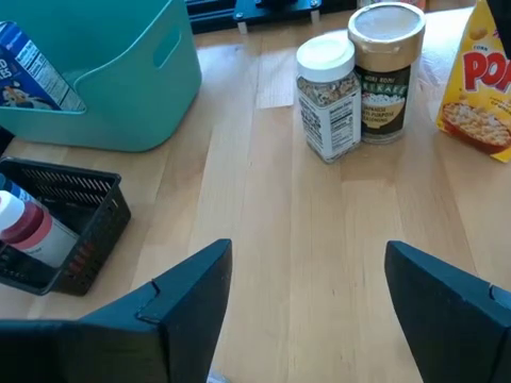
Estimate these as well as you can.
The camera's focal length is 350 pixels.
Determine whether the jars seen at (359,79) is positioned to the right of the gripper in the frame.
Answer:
yes
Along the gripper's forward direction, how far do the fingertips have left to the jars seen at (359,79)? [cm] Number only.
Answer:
20.2
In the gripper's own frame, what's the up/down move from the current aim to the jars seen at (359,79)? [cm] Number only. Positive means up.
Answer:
4.8
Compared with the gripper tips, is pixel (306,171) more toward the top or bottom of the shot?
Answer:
top
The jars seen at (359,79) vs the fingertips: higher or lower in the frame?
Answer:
higher
